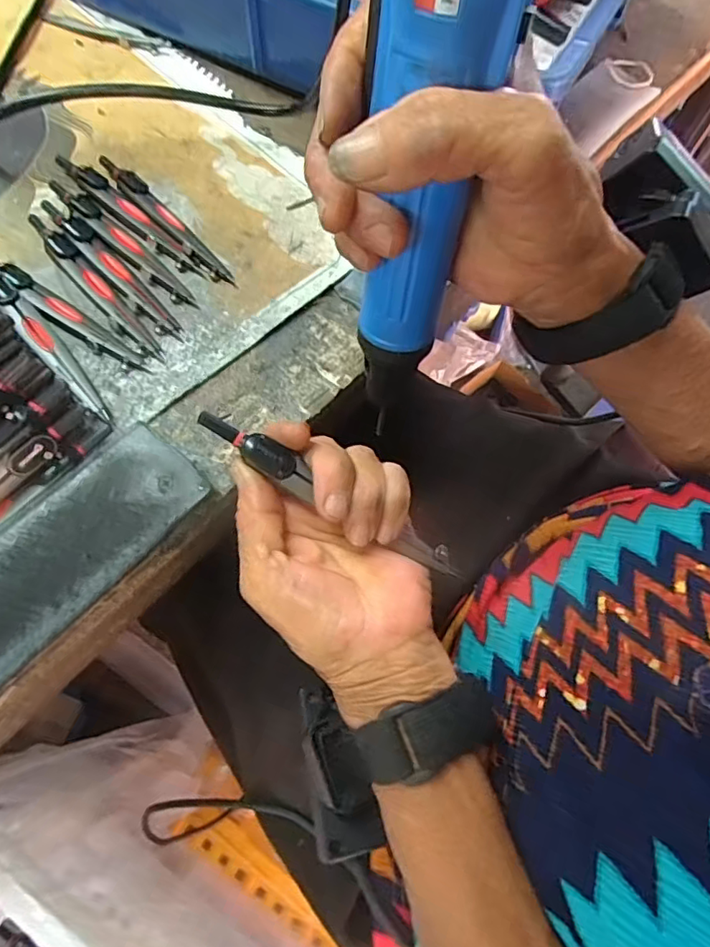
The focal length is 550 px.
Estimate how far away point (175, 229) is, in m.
0.342
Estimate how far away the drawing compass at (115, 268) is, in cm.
32.9
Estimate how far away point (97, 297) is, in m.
0.317
